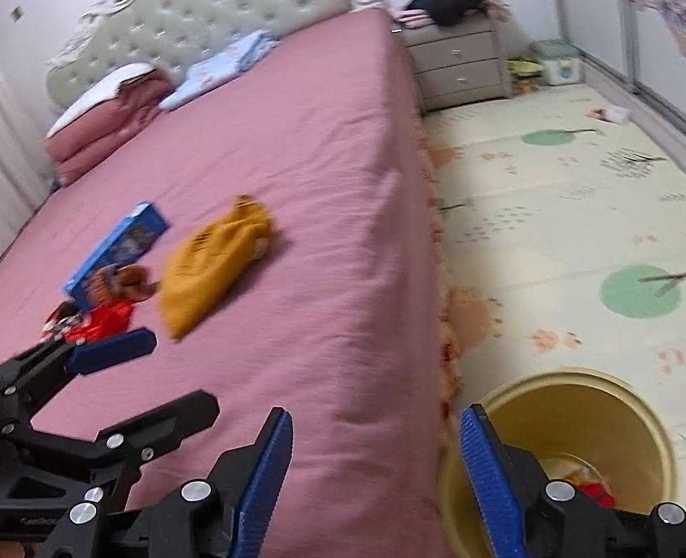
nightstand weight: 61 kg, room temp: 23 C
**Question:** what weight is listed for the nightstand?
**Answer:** 61 kg

**Question:** Which is the far one, the yellow bin at pixel x=646, y=437 or point x=235, y=375?
**Answer:** The yellow bin at pixel x=646, y=437

**Question:** In this picture, how far from the camera is point x=354, y=341? Use centimetres.
**Answer:** 28.2 centimeters

**Question:** Which is closer to where the photo was taken from, point x=263, y=557 or point x=188, y=240?
**Answer:** Point x=263, y=557

**Question:** What's the depth of point x=549, y=395 in this frame? Use centimetres.
**Answer:** 44.6 centimeters

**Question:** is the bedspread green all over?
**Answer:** No, the bedspread is pink.

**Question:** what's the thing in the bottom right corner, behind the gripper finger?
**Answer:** a yellowish round bin

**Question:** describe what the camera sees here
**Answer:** A bedroom with a large bed holding a mustard cloth item and a few small things, a round bin beside it on a patterned floor mat, and black and blue gripper fingers in the foreground.

